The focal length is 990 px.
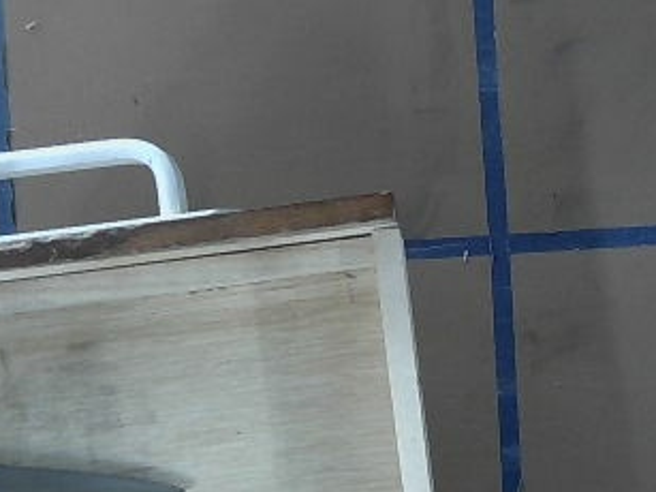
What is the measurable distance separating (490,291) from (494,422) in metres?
0.064

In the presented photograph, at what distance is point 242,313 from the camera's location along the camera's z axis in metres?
0.382

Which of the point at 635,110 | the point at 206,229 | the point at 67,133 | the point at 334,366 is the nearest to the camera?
the point at 206,229

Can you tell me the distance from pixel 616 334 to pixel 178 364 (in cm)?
21.7

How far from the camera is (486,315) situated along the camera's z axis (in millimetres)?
481

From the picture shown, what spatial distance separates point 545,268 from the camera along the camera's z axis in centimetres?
47.7

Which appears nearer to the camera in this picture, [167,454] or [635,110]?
[167,454]

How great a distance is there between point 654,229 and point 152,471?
10.16 inches

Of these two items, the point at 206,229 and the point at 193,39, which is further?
the point at 193,39

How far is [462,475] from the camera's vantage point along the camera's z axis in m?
0.485

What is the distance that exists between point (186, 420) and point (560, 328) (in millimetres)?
194

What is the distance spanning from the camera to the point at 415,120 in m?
0.480

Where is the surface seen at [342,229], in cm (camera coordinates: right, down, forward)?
(0.5, -0.5, 32.2)

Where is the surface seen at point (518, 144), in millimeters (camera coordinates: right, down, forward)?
(92, -49, 476)

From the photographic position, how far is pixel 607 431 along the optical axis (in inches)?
18.80

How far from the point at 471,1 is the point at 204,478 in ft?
0.834

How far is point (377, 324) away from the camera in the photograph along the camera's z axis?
1.226 ft

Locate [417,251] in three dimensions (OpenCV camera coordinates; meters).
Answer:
(0.044, 0.003, 0.483)

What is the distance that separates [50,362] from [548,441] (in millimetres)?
237

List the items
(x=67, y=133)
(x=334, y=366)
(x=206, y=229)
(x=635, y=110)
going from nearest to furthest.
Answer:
(x=206, y=229), (x=334, y=366), (x=635, y=110), (x=67, y=133)

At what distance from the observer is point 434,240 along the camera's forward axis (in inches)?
18.98

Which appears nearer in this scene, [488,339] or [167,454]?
[167,454]

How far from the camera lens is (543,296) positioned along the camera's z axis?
1.567 ft
